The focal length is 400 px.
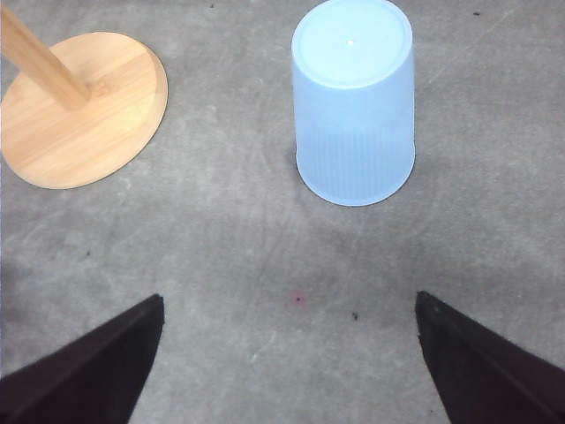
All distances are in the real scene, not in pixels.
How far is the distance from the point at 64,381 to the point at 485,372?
0.285 ft

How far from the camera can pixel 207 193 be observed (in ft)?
0.965

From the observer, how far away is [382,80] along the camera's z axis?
0.179 meters

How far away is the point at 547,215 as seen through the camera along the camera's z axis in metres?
0.250

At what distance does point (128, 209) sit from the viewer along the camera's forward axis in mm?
300

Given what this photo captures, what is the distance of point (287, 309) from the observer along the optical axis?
0.835 ft

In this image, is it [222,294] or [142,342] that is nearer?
[142,342]

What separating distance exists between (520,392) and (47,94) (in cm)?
38.1

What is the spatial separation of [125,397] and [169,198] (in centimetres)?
21.1

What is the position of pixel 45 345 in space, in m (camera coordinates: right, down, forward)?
(-0.165, 0.091, 0.271)

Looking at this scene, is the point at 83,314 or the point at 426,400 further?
the point at 83,314

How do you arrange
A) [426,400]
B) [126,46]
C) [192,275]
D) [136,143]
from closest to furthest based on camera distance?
[426,400], [192,275], [136,143], [126,46]

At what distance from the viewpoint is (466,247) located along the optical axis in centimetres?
25.1

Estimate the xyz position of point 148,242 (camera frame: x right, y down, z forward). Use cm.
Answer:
(-10.1, 2.3, 28.7)

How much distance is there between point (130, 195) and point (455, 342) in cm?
26.4

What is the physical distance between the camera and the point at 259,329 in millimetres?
253

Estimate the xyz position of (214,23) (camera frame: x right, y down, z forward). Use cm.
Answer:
(-6.6, -16.6, 35.5)

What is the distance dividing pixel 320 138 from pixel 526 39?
0.200 meters

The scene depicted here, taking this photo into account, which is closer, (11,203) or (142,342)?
(142,342)

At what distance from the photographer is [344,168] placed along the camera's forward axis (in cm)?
23.3

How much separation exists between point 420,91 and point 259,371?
22.5cm

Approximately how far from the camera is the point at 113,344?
0.306 ft

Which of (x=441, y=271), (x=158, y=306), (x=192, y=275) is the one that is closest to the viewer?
(x=158, y=306)
